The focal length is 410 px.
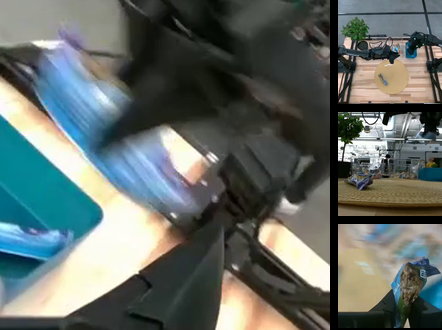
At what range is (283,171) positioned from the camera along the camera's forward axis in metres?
0.48

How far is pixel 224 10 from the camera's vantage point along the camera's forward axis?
204 mm

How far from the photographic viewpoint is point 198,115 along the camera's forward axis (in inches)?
8.95

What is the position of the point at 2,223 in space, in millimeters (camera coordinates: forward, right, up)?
(436, -152, -57)

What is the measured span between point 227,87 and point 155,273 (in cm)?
15.1

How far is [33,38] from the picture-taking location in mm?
2417

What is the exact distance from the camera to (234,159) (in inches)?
20.21

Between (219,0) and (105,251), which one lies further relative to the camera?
(105,251)

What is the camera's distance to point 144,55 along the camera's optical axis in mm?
231

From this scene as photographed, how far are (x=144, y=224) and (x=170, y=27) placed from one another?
36.4 cm

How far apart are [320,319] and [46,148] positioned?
441 mm

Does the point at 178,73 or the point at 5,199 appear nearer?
the point at 178,73

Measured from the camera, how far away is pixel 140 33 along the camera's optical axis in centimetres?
23.0

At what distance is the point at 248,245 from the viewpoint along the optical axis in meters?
0.56

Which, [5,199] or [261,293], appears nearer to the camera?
[5,199]

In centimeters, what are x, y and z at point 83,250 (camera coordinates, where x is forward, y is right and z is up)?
(48.0, -8.6, -9.4)

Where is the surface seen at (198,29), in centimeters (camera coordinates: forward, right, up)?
(21.3, 1.7, 6.9)

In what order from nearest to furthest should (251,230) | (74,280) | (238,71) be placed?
(238,71), (74,280), (251,230)

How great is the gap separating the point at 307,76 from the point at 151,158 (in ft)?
0.32

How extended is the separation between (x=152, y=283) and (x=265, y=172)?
43.4 cm

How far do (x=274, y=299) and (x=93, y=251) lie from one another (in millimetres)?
253

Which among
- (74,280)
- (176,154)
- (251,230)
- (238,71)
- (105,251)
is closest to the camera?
(238,71)

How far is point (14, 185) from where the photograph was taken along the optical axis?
0.48m
